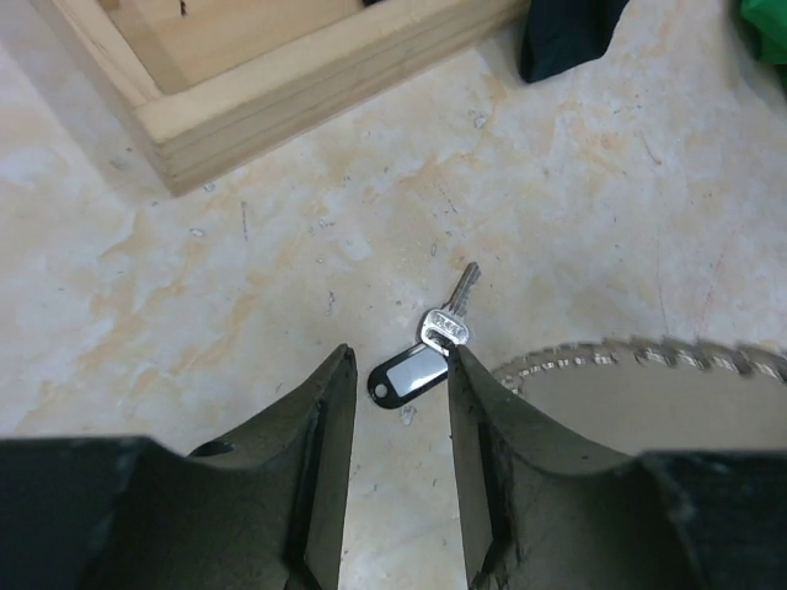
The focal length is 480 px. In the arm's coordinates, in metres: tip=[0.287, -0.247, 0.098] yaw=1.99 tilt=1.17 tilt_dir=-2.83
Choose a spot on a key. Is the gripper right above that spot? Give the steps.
Key: at (444, 326)
Spot straight below the gripper: (361, 385)
Error right in the picture ≈ 0.042 m
Error up in the picture ≈ 0.030 m
Picture right, in the arm's axes = (cos(yaw), sin(yaw)) = (cos(1.99), sin(1.99)) = (-0.407, 0.913)
Picture up, in the arm's axes = (-sin(yaw), cos(yaw)) = (-0.913, -0.407)
Move = error right × picture right + error up × picture up = 0.042 × (-0.407, 0.913) + 0.030 × (-0.913, -0.407) = (-0.044, 0.026) m
Target = tip + move = (0.287, -0.247) + (-0.044, 0.026) = (0.243, -0.221) m
Distance to move = √((-0.044)² + 0.026²) = 0.051 m
Lined up (within 0.02 m)? 0.051 ≥ 0.02, so no
